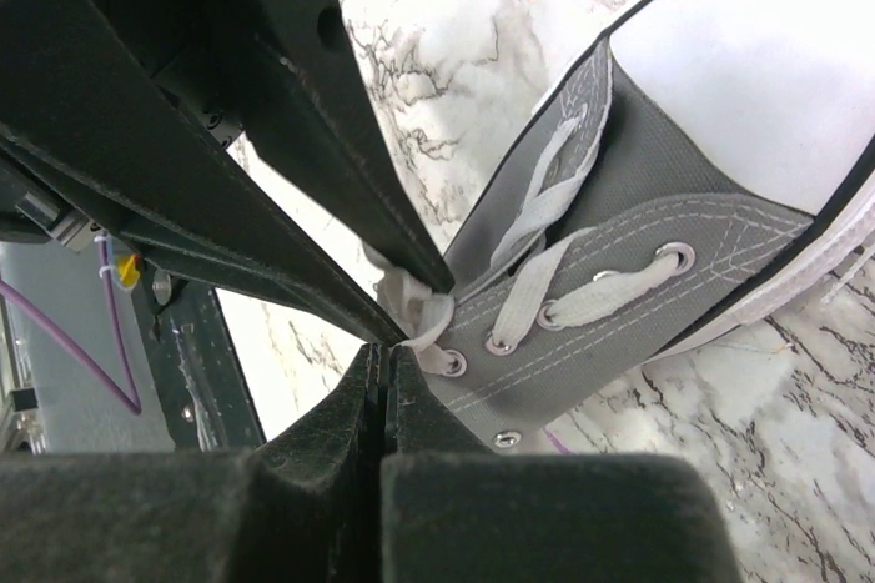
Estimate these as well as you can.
Operator: If I push the shoe at [725, 145] from its right side, will it move toward the centre or away from the centre of the photo?
Robot: Toward the centre
Operator: If someone crossed the top metal eyelet at [678, 249] over to the gripper's opposite side, would it move left or right as seen by the camera?
Robot: Left
Operator: Which of the shoe at [725, 145] or the top metal eyelet at [678, 249] sits with a smaller gap to the image's lower border?
Robot: The top metal eyelet
